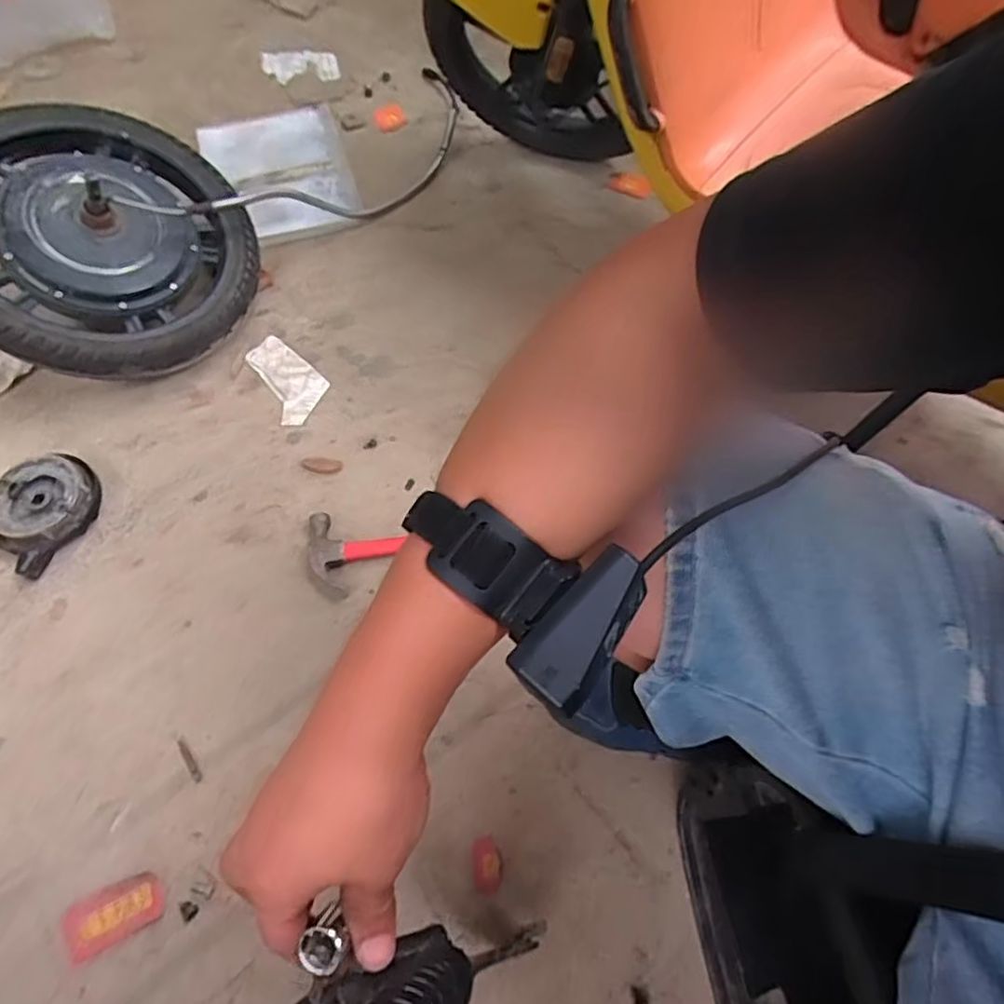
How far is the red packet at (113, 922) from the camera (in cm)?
62.4
